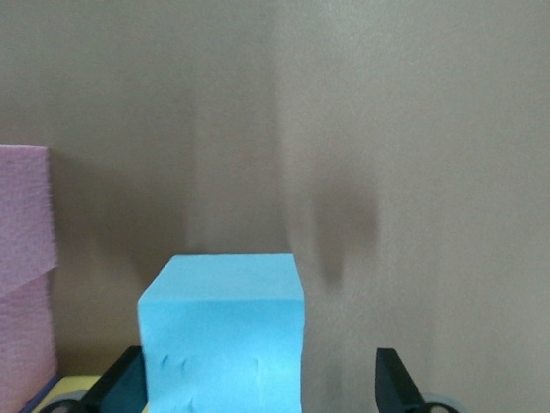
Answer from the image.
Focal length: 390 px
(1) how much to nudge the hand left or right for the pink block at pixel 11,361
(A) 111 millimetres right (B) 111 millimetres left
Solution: B
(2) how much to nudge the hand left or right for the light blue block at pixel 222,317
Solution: 12 millimetres left.
